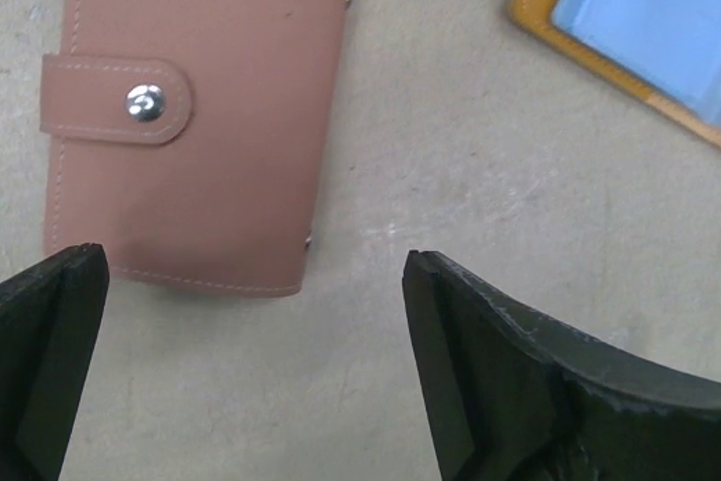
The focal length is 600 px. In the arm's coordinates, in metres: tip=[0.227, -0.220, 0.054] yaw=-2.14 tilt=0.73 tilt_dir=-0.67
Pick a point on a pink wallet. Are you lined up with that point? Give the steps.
Pink wallet: at (192, 70)
Spot straight below the gripper: (249, 237)
Error right in the image ≈ -0.016 m
Error up in the image ≈ 0.048 m
Image right, in the arm's axes = (cos(yaw), sin(yaw)) = (cos(-2.14), sin(-2.14)) = (-0.539, -0.842)
Image up, in the arm's axes = (-sin(yaw), cos(yaw)) = (0.842, -0.539)
Move = error right × image right + error up × image up = -0.016 × (-0.539, -0.842) + 0.048 × (0.842, -0.539) = (0.049, -0.012) m
Target = tip + move = (0.227, -0.220) + (0.049, -0.012) = (0.276, -0.232) m
Length of the move = √(0.049² + (-0.012)²) = 0.050 m
Lined up (within 0.02 m)? 0.050 ≥ 0.02, so no
